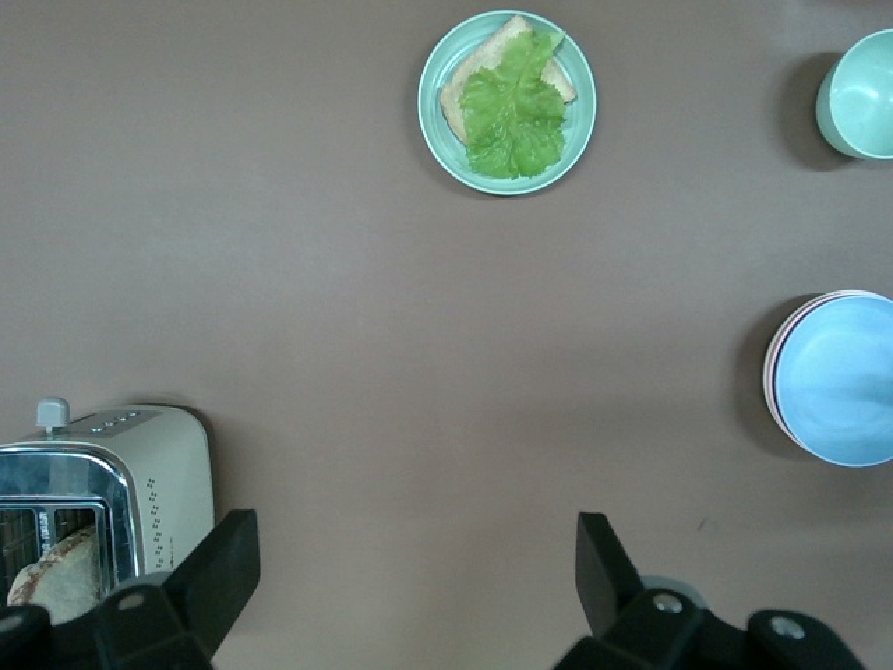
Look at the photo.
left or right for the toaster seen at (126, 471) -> The toaster seen at (126, 471)? left.
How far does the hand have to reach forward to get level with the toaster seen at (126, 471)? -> Estimated 30.4 cm.
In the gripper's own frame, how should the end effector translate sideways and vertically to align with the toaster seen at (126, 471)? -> Move the gripper 27.8 cm to the left and 8.0 cm down.
